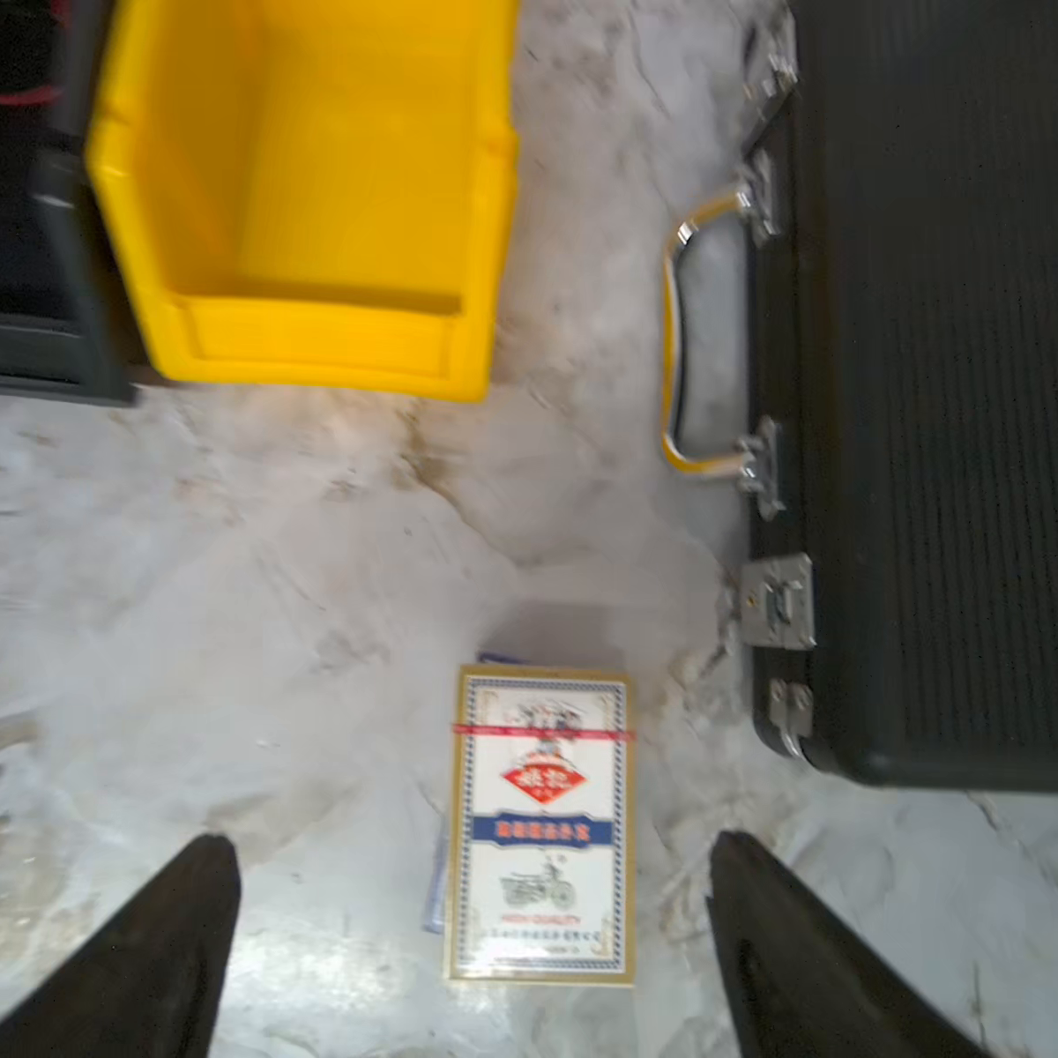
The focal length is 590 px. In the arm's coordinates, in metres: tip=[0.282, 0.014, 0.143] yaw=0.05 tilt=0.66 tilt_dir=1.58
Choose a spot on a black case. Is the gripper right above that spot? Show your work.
Black case: at (1044, 321)
Spot straight below the gripper: (468, 757)
Offset right in the image ≈ 0.187 m
Offset up in the image ≈ 0.133 m
Image right, in the arm's axes = (cos(yaw), sin(yaw)) = (cos(0.05), sin(0.05)) = (0.999, 0.050)
Image up, in the arm's axes = (-sin(yaw), cos(yaw)) = (-0.050, 0.999)
Move = offset right × image right + offset up × image up = 0.187 × (0.999, 0.050) + 0.133 × (-0.050, 0.999) = (0.180, 0.142) m
Goal = tip + move = (0.282, 0.014) + (0.180, 0.142) = (0.462, 0.156) m
Length of the move = √(0.180² + 0.142²) = 0.229 m
Lined up (within 0.02 m)? 0.229 ≥ 0.02, so no
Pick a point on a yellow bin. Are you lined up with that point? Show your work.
Yellow bin: at (303, 141)
Spot straight below the gripper: (468, 757)
Offset right in the image ≈ -0.074 m
Offset up in the image ≈ 0.235 m
Image right, in the arm's axes = (cos(yaw), sin(yaw)) = (cos(0.05), sin(0.05)) = (0.999, 0.050)
Image up, in the arm's axes = (-sin(yaw), cos(yaw)) = (-0.050, 0.999)
Move = offset right × image right + offset up × image up = -0.074 × (0.999, 0.050) + 0.235 × (-0.050, 0.999) = (-0.086, 0.231) m
Goal = tip + move = (0.282, 0.014) + (-0.086, 0.231) = (0.196, 0.245) m
Length of the move = √((-0.086)² + 0.231²) = 0.246 m
Lined up (within 0.02 m)? 0.246 ≥ 0.02, so no
